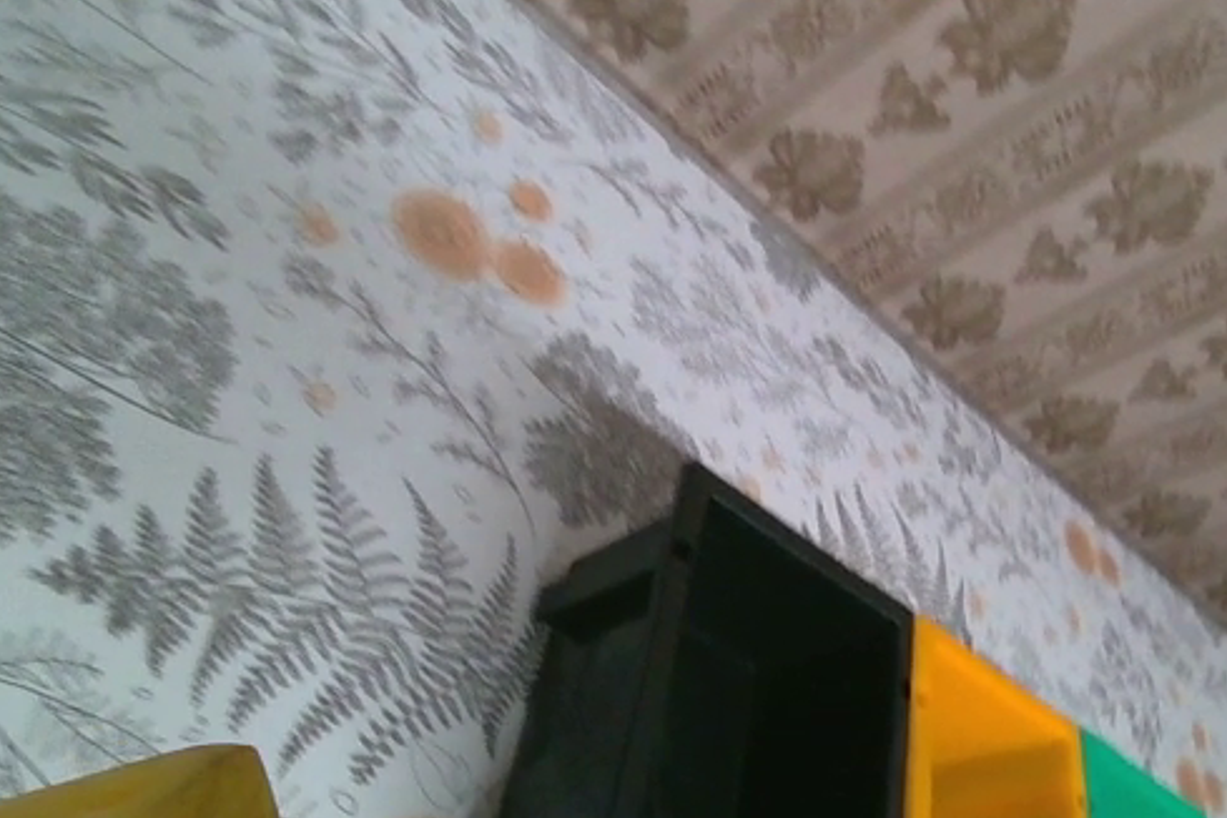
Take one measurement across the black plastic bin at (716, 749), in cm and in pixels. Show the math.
Real size ≈ 13.1 cm
Edge pixels: (522, 742), (905, 757)
Apparent size = √((905 - 522)² + (757 - 742)²) = 383 px
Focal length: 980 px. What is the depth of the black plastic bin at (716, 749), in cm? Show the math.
Distance from the camera = focal length · real size / apparent size = 980 · 13.1 / 383 = 33.5 cm
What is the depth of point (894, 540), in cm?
53.4
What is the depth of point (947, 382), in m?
0.655
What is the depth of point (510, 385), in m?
0.385
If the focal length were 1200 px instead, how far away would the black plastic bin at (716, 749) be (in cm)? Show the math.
Distance from the camera = focal length · real size / apparent size = 1200 · 13.1 / 383 = 41.0 cm
